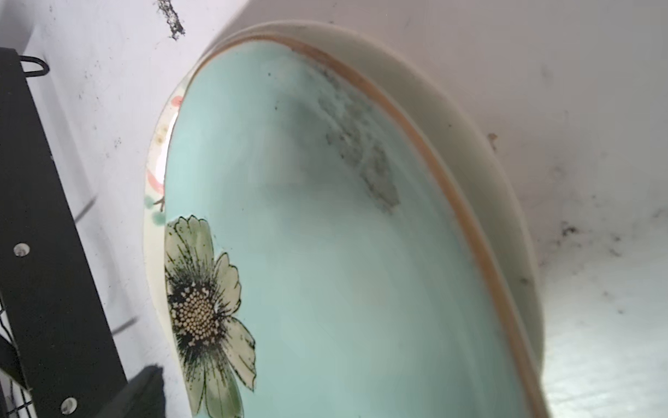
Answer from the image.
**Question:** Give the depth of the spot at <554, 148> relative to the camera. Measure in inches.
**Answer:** Relative to the camera, the spot at <554, 148> sits at a depth of 4.6 inches.

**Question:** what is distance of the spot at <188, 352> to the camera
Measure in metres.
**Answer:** In this image, the depth of the spot at <188, 352> is roughly 0.202 metres.

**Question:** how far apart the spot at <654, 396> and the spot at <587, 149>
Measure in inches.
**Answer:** The distance of the spot at <654, 396> from the spot at <587, 149> is about 2.8 inches.

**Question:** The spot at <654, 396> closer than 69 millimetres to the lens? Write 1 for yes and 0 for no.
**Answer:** 0

